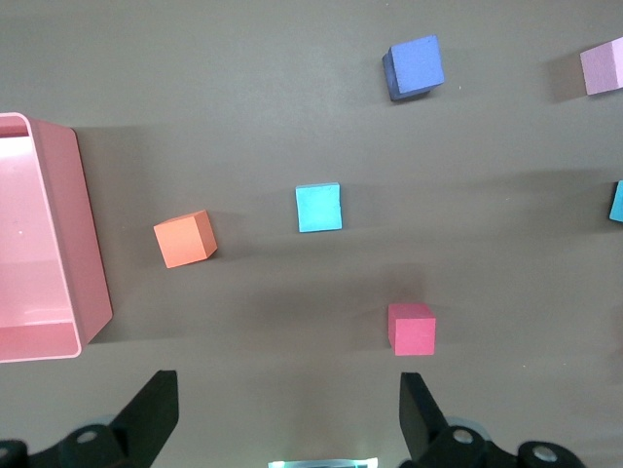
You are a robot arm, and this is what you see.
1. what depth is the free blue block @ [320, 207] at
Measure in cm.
It's about 51.0 cm away.
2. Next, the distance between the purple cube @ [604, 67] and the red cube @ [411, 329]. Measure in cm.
approx 43.7 cm
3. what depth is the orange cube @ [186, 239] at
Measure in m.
Approximately 0.519 m.
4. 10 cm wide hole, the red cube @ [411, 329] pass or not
yes
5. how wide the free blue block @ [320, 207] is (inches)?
I'd put it at 2.3 in.
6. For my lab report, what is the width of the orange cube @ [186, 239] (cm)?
Looks like 7.9 cm.
